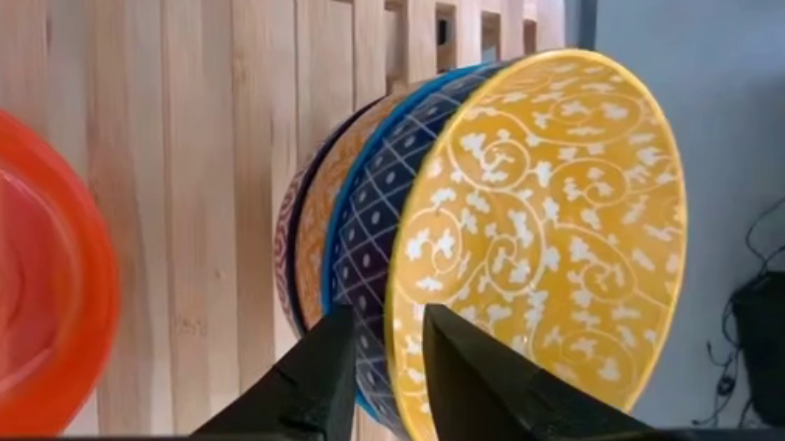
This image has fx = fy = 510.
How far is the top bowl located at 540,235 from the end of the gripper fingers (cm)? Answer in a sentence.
The straight-line distance between the gripper tips and the top bowl located at 540,235 is 9.6 cm.
